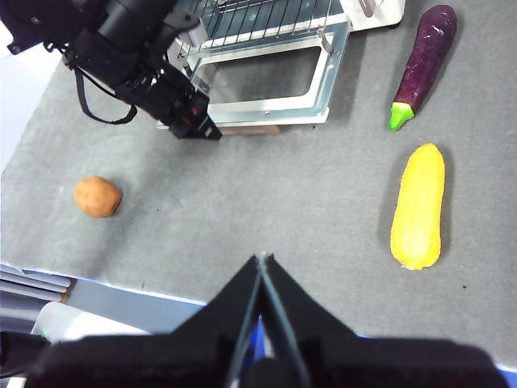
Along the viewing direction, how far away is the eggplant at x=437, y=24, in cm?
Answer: 43.0 cm.
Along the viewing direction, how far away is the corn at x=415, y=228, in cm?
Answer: 34.9 cm.
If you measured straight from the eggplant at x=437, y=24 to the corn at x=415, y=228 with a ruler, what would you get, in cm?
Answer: 25.3 cm.
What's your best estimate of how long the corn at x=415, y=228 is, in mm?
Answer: 130 mm.
